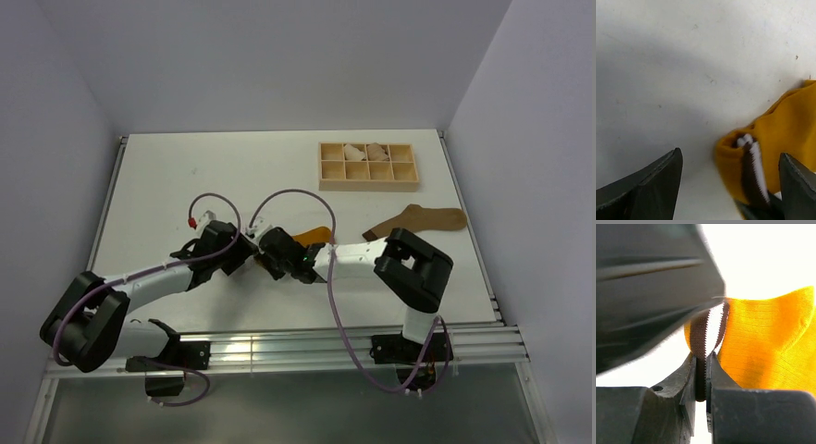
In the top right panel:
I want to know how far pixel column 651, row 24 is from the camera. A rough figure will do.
approx. 14 cm
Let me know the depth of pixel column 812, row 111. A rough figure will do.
approx. 20 cm
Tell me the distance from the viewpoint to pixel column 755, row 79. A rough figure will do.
approx. 18 cm
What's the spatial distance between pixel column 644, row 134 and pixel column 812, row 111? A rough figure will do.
approx. 13 cm
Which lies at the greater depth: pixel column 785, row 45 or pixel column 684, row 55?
pixel column 785, row 45
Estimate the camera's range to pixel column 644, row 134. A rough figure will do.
approx. 15 cm
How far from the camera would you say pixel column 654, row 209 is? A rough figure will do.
approx. 10 cm
